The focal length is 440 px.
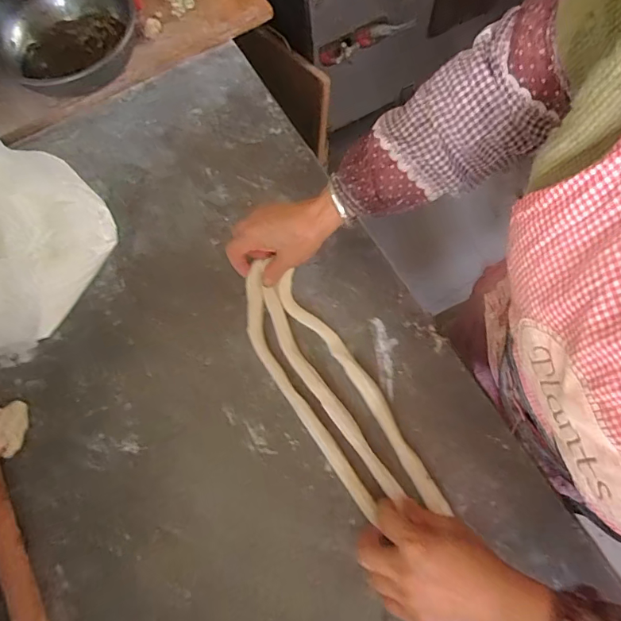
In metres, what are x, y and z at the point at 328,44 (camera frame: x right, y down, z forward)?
(0.042, -0.607, 1.014)

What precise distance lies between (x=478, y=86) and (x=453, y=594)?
1.453 feet

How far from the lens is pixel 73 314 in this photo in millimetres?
596

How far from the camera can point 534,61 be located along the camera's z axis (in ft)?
1.059

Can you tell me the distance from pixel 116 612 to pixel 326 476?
261mm

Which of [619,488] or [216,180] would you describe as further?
[216,180]

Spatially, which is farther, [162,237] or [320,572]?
[162,237]

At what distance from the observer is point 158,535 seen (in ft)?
1.649

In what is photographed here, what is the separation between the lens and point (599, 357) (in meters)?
0.224

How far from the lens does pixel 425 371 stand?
0.531 metres

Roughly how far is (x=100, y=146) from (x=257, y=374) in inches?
17.30

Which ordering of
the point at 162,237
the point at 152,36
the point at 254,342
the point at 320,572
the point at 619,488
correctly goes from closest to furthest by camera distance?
the point at 619,488
the point at 320,572
the point at 254,342
the point at 162,237
the point at 152,36

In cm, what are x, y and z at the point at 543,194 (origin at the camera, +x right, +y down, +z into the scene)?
(14.4, -7.1, 26.6)

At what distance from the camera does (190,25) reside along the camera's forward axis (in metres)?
0.740

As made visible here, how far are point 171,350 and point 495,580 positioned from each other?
43.2cm

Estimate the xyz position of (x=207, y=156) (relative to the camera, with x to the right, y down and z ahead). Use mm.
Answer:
(-153, -229, 672)

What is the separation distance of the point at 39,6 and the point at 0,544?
0.754 metres

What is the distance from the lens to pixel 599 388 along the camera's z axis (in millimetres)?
229

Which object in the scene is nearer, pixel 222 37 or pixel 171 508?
pixel 171 508

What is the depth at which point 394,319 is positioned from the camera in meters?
0.559

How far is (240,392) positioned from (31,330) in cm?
27.1

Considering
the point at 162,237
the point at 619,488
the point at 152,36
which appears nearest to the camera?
the point at 619,488

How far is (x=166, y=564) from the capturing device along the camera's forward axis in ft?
1.613
